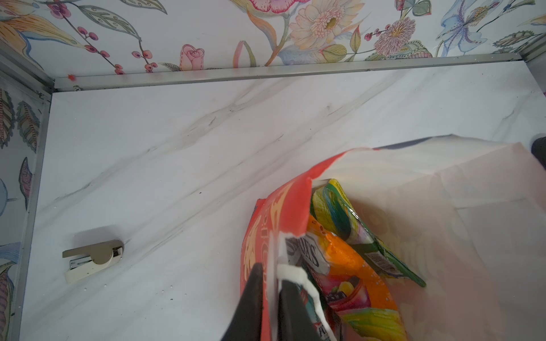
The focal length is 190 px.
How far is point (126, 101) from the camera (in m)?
0.347
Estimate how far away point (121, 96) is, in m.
0.349
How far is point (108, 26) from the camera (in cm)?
30.0
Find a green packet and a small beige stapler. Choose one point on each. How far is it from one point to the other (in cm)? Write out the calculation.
Green packet: pixel (332, 210), depth ≈ 19.5 cm
Small beige stapler: pixel (105, 252), depth ≈ 25.9 cm
Gap in the image plane ≈ 29.5 cm
Depth gap = 25.9 − 19.5 = 6.4 cm
Straight-line distance = √(gap in the image plane² + depth gap²) = √(29.5² + 6.4²) = 30.2 cm
